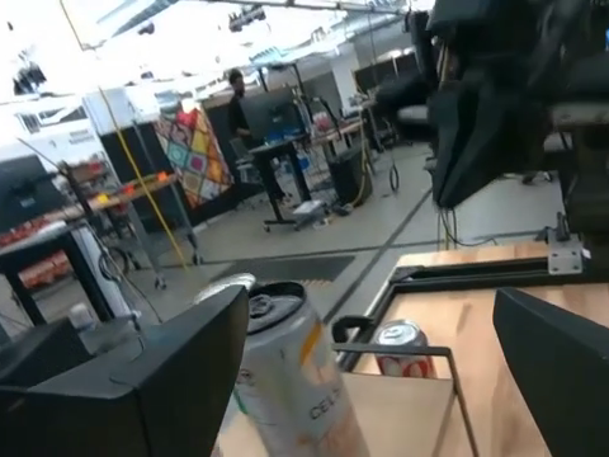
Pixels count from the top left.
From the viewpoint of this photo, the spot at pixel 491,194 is 3.6 m away.
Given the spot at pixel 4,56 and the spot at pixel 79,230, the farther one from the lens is the spot at pixel 4,56.
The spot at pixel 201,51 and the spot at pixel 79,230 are 3.0 m apart.
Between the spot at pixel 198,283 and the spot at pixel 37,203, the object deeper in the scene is the spot at pixel 198,283.
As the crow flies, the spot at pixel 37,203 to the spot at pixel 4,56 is 2.7 m.
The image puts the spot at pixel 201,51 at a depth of 5.2 m.
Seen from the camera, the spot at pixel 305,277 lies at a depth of 3.2 m.
